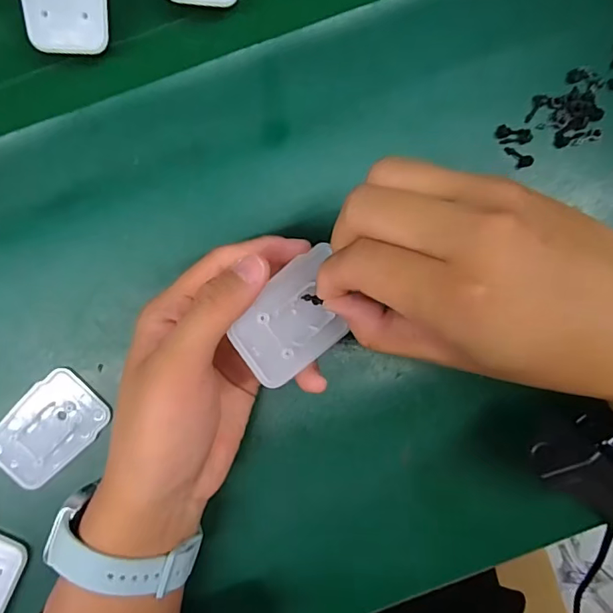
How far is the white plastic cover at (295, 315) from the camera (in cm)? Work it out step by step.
Edges: (228, 339), (331, 252)
Real span ≈ 6.3 cm
Apparent span = √((331 - 228)² + (339 - 252)²) = 135 px
Focal length ≈ 490 px
Distance from the camera = focal length × real span / apparent span = 490 × 6.3 / 135 = 22.9 cm
